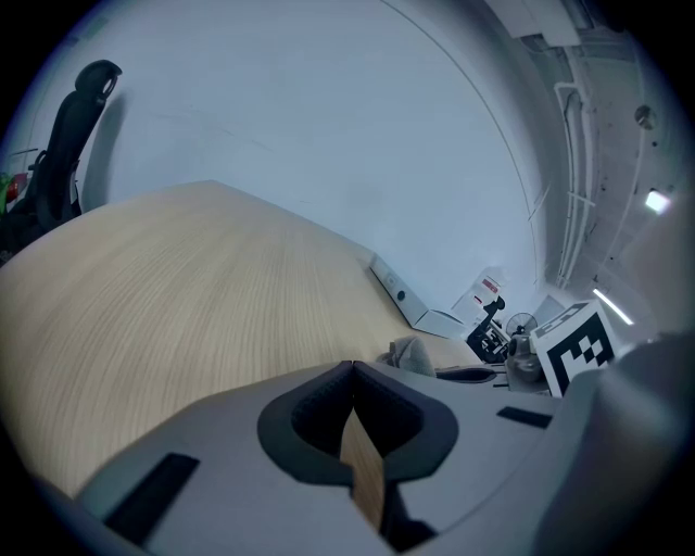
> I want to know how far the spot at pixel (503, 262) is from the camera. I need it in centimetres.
159.7 centimetres
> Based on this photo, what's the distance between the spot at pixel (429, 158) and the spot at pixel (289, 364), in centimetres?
115.5 centimetres
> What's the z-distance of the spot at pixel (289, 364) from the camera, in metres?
0.153 metres
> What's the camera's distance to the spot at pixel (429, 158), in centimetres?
78.5 centimetres
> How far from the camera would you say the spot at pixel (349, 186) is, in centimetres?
77.0 centimetres
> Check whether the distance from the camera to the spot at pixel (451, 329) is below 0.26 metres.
No
